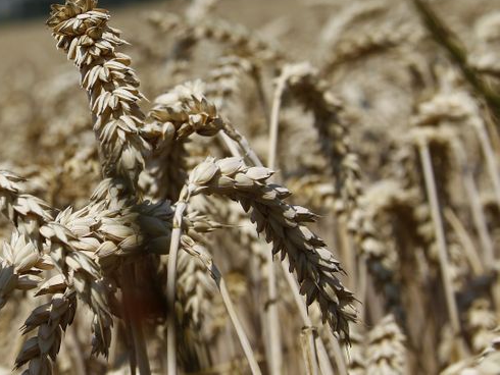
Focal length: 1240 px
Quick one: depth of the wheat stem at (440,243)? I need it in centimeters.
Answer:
68.7 centimeters, roughly.
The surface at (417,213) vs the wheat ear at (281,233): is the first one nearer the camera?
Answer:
No.
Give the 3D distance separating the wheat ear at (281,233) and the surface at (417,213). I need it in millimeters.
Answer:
I'd say 324 millimeters.
